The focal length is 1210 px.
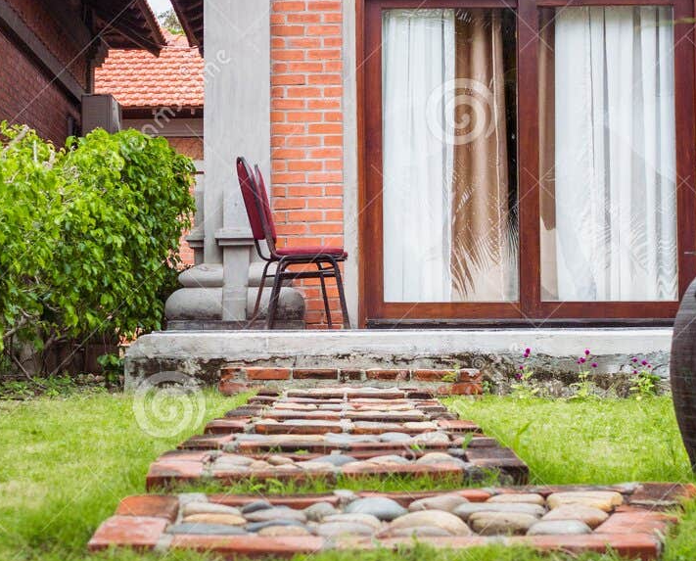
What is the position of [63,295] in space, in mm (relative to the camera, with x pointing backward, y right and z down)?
(-7525, -1788, 92)

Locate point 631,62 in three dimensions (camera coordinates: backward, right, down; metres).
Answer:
(-8.22, 1.92, -1.48)

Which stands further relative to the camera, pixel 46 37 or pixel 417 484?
pixel 46 37

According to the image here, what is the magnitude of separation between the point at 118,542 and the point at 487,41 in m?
6.18

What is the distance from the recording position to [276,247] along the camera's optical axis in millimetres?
7600

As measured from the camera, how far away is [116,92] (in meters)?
19.4

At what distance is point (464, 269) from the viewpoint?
816cm

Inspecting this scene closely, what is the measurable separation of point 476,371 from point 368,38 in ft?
8.31

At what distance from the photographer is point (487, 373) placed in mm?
6827

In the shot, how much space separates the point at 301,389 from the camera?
6.25m

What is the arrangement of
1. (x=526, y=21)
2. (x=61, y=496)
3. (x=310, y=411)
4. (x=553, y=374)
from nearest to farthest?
(x=61, y=496)
(x=310, y=411)
(x=553, y=374)
(x=526, y=21)

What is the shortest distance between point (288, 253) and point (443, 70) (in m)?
1.90

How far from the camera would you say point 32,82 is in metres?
11.8

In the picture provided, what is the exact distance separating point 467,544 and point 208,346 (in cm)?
439

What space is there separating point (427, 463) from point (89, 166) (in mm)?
5222

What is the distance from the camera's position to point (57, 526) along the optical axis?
2.74 meters

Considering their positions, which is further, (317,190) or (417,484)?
(317,190)

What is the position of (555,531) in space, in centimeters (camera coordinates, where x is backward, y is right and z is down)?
(-273, 47, 56)

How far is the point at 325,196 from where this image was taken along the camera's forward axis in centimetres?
787

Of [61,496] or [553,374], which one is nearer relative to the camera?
[61,496]

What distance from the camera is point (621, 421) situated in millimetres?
5291

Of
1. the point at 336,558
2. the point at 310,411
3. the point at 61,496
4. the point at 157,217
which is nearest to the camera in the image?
the point at 336,558

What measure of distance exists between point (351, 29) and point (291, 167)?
988 mm
